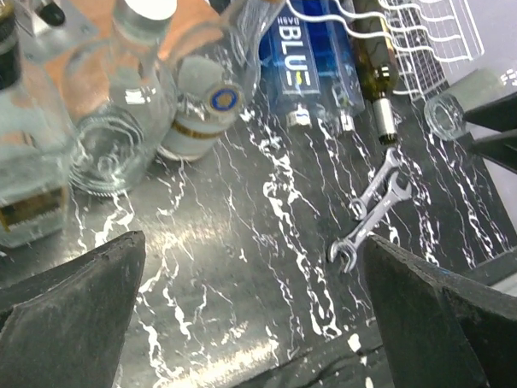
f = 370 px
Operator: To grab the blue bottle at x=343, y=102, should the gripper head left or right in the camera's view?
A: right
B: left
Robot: A: right
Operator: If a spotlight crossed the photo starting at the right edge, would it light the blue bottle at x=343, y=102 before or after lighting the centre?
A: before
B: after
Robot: A: before
